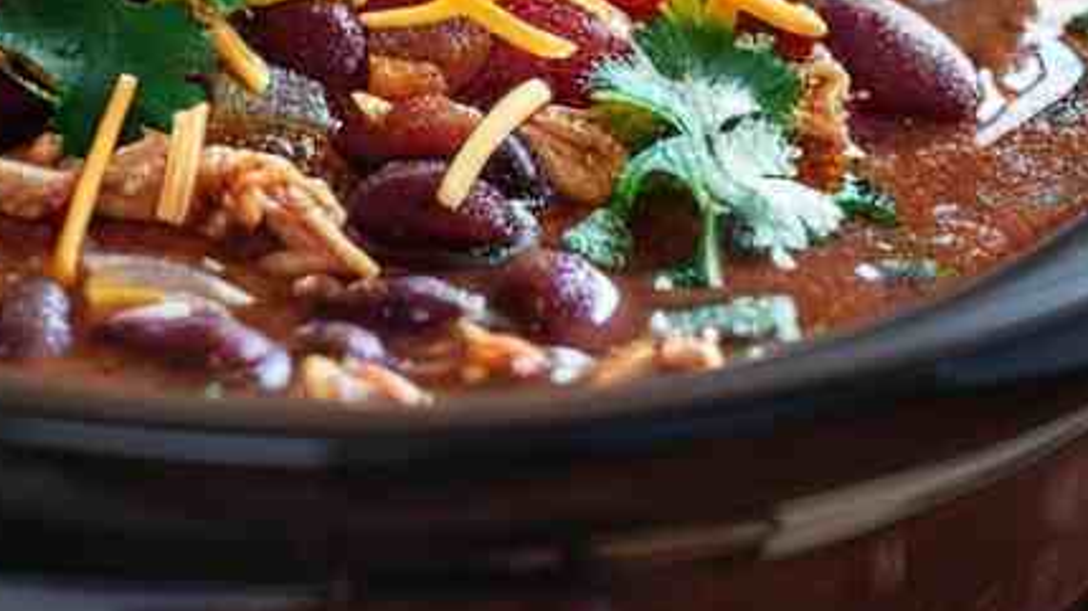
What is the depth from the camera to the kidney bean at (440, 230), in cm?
68.8
